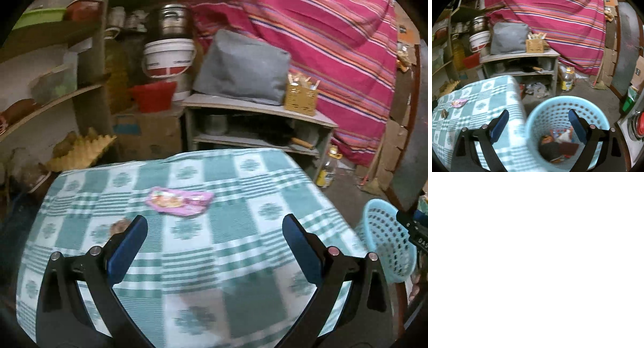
Between the pink wrapper @ (179, 201) and the spot at (148, 169), the one closer to the camera is the pink wrapper @ (179, 201).
From the lens, the checked table @ (240, 233) is about 257 millimetres away.
The spot at (253, 271) has a depth from the camera of 200 millimetres.
Of the two, the spot at (86, 249) and the spot at (320, 154), the farther is the spot at (320, 154).
The depth of the spot at (320, 126) is 717 millimetres.
As the crow flies, the pink wrapper @ (179, 201) to the spot at (320, 154) is 813 millimetres.
The segment joining the checked table @ (240, 233) and the spot at (90, 122) has a length of 832 millimetres.
